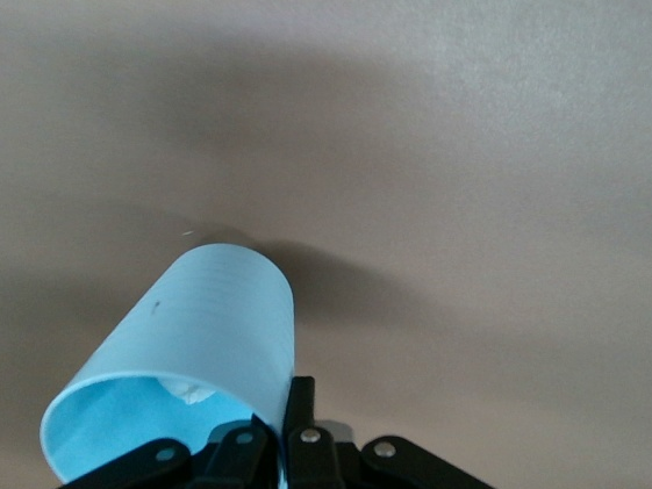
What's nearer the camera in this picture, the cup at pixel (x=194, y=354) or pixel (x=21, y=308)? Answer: The cup at pixel (x=194, y=354).
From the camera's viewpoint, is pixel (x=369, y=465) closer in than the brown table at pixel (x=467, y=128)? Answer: Yep.
